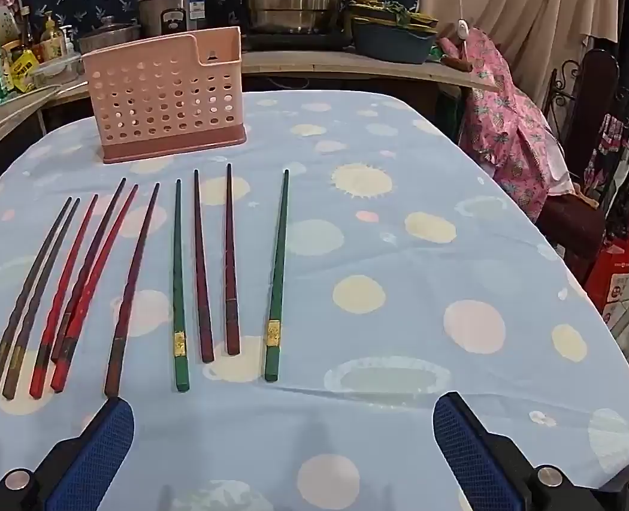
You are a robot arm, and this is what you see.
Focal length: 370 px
Operator: Find the depth of the surface at [105, 78]. (in inches)
Robot: approximately 13.5 inches
Operator: What's the 3D distance the surface at [114, 319] to the surface at [105, 78]? (in inches)
Robot: approximately 11.6 inches
Operator: How distant is the surface at [374, 218] from the surface at [95, 213]? (in inches)
Robot: approximately 10.5 inches
